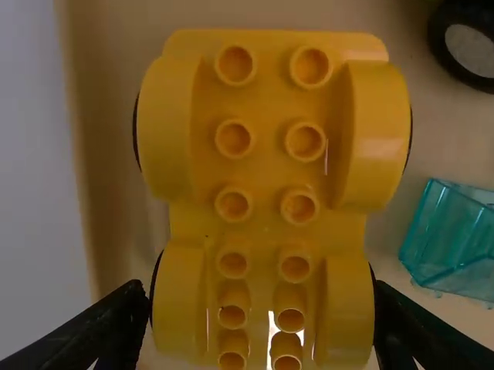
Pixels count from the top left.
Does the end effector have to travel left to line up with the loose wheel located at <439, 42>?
no
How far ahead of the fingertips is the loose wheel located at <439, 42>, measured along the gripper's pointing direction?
0.6 inches
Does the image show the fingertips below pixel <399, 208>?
yes
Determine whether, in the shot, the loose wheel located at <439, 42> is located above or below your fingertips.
above
